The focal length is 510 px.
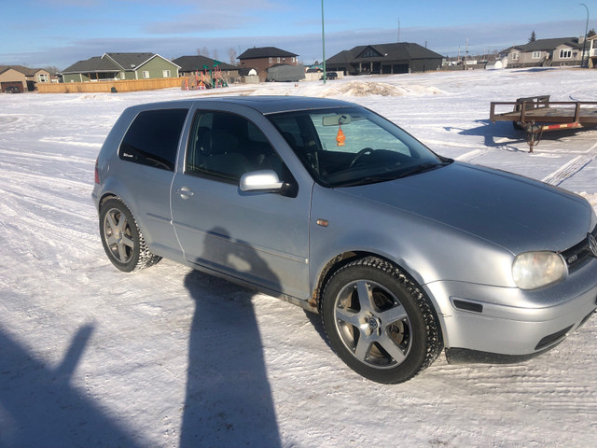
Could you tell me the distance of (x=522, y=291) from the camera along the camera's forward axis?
2.69 m

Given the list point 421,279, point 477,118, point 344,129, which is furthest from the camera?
point 477,118

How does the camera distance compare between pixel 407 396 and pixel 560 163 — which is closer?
pixel 407 396

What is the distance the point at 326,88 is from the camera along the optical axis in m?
29.9

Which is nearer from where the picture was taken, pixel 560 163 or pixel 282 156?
pixel 282 156

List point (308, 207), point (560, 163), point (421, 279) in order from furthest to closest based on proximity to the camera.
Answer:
point (560, 163)
point (308, 207)
point (421, 279)

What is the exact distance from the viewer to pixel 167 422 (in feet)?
9.54

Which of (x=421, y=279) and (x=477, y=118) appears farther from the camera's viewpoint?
(x=477, y=118)

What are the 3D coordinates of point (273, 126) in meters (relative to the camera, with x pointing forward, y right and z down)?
(3.79, -0.18, -0.73)

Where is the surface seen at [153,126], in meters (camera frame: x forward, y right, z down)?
(4.78, -1.36, -0.92)

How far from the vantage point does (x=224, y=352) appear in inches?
142

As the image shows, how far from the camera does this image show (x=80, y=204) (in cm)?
789

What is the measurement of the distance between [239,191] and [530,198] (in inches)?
79.7

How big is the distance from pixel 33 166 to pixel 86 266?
745 centimetres

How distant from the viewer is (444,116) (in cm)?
1719

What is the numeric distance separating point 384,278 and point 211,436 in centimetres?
131

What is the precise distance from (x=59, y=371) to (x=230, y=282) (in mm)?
1479

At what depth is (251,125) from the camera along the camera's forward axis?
12.9 ft

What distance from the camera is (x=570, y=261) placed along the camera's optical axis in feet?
9.48

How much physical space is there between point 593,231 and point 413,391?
5.08 feet

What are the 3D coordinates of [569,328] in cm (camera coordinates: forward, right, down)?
(287, 153, 59)

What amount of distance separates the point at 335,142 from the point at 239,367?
2.14 m

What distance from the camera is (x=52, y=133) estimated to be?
749 inches
